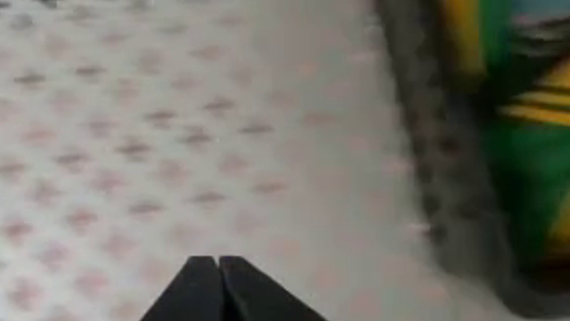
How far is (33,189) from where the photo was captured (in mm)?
155

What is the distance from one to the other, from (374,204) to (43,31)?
0.098 meters

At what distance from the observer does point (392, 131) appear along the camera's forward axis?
17.8 centimetres

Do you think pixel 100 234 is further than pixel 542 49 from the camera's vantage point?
Yes

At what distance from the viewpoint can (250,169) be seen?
0.168 meters

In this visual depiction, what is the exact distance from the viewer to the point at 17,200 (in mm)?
154

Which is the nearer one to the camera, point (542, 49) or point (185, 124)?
point (542, 49)

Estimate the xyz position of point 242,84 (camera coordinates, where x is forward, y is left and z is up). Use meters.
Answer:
(0.175, 0.012, 0.020)

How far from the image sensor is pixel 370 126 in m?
0.178

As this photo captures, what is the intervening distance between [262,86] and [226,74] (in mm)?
10

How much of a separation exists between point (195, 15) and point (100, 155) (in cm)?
4.8

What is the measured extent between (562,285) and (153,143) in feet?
0.309

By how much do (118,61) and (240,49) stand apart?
0.108 feet

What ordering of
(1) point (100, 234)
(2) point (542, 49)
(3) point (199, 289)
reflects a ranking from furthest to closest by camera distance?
(1) point (100, 234) > (2) point (542, 49) > (3) point (199, 289)

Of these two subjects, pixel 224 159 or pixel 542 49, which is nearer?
pixel 542 49

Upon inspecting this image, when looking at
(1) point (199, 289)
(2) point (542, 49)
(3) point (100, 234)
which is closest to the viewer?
(1) point (199, 289)

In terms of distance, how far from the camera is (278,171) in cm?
16.9

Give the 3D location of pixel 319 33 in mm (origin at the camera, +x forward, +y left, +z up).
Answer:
(185, -8, 34)

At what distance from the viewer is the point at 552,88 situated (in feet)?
0.419

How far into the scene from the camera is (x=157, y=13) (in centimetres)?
17.8

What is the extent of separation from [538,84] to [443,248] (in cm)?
5.2

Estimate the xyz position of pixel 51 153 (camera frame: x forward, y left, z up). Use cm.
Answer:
(16.0, 5.9, 0.2)

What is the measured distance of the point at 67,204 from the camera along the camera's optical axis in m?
0.156
